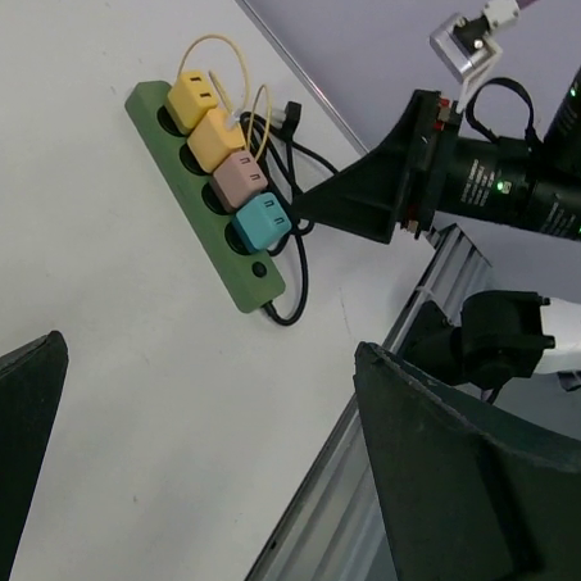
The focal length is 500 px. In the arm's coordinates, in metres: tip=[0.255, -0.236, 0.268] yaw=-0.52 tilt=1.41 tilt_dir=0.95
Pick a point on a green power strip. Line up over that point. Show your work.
Green power strip: pixel (252, 280)
Spot straight below the gripper: (29, 467)
Gap right in the image ≈ 0.164 m
Gap up in the image ≈ 0.182 m
Image right, in the arm's axes = (cos(yaw), sin(yaw)) = (cos(-0.52), sin(-0.52)) = (0.868, -0.497)
Image up, in the arm's axes = (-sin(yaw), cos(yaw)) = (0.497, 0.868)
Move = gap right × image right + gap up × image up = 0.164 × (0.868, -0.497) + 0.182 × (0.497, 0.868) = (0.233, 0.076) m
Goal = tip + move = (0.255, -0.236) + (0.233, 0.076) = (0.488, -0.160) m
Distance to move = √(0.233² + 0.076²) = 0.245 m
Lined up before the move (within 0.02 m)? 0.245 ≥ 0.02, so no
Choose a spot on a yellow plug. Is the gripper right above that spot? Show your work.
Yellow plug: pixel (193, 95)
Spot straight below the gripper: (29, 467)
Gap right in the image ≈ 0.068 m
Gap up in the image ≈ 0.327 m
Image right, in the arm's axes = (cos(yaw), sin(yaw)) = (cos(-0.52), sin(-0.52)) = (0.868, -0.497)
Image up, in the arm's axes = (-sin(yaw), cos(yaw)) = (0.497, 0.868)
Move = gap right × image right + gap up × image up = 0.068 × (0.868, -0.497) + 0.327 × (0.497, 0.868) = (0.222, 0.250) m
Goal = tip + move = (0.255, -0.236) + (0.222, 0.250) = (0.477, 0.014) m
Distance to move = √(0.222² + 0.250²) = 0.334 m
Lined up (within 0.02 m)? 0.334 ≥ 0.02, so no
